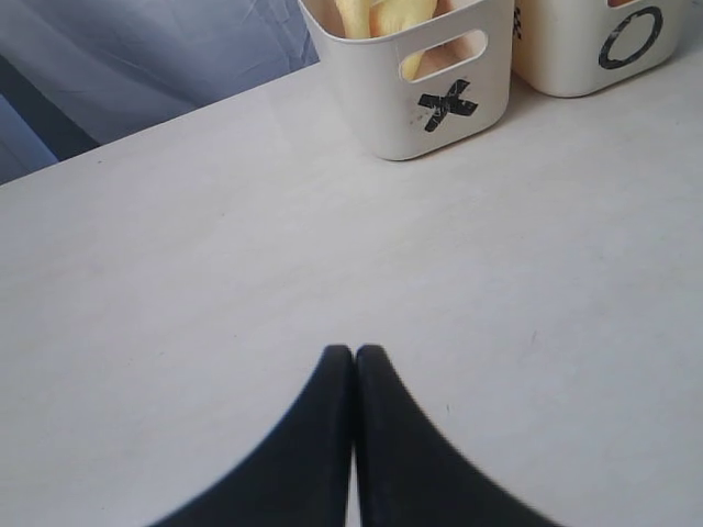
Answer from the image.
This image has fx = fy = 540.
Which one is more distant from the lens: pixel [360, 310] or pixel [336, 183]?
Answer: Pixel [336, 183]
How much further from the lens than pixel [639, 322] is pixel [456, 195]?
Answer: 0.116 m
Estimate the camera's range to pixel [516, 301].
Answer: 0.414 m
